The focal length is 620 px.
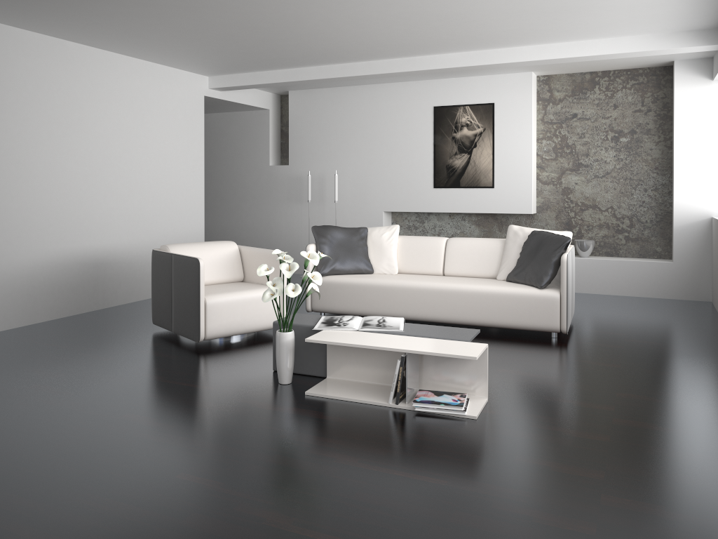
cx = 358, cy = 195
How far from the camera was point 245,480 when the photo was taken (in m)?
2.45

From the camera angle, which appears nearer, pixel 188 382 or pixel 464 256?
pixel 188 382

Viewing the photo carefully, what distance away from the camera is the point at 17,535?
2058 mm

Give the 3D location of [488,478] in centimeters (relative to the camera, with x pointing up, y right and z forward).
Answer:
(-113, 52, 247)

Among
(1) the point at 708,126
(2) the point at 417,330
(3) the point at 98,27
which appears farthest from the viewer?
(1) the point at 708,126

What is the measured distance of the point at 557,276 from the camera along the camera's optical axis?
16.8 feet

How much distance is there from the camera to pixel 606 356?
14.0 ft

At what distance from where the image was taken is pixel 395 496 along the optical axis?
2.32 meters

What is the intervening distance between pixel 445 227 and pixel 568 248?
2743 millimetres

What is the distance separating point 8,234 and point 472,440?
415 cm

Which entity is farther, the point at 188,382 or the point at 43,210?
the point at 43,210

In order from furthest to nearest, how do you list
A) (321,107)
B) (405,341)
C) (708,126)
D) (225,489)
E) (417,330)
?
1. (321,107)
2. (708,126)
3. (417,330)
4. (405,341)
5. (225,489)

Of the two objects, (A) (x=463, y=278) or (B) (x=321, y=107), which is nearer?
(A) (x=463, y=278)

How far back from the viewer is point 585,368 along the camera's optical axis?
3.98 m

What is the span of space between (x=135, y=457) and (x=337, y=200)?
209 inches

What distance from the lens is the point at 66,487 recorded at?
2.39 m

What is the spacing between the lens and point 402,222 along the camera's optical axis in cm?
807

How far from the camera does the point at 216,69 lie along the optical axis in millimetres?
6963

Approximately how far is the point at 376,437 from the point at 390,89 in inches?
218

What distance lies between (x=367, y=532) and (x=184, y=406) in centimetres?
154

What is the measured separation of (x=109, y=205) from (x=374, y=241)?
103 inches

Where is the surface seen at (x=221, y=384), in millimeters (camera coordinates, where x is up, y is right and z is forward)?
(-1119, -810, 3647)

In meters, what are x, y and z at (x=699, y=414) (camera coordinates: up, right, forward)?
(-1.12, 1.75, 3.17)
